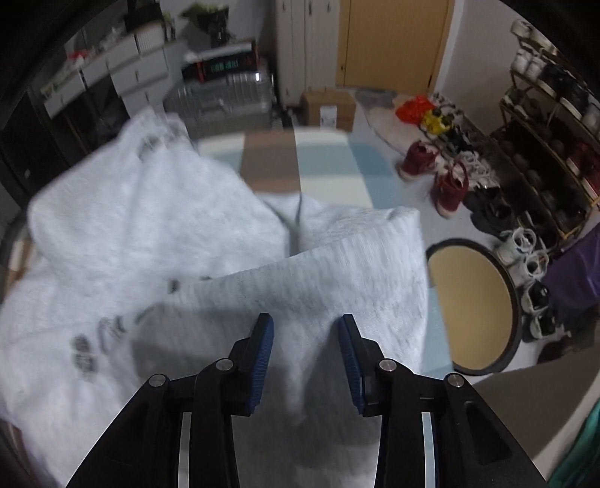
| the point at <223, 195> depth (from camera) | 15.4 cm. |
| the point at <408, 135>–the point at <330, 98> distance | 43.7 cm. |
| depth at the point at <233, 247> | 14.6 cm. |
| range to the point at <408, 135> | 95.8 cm. |
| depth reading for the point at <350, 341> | 8.9 cm. |
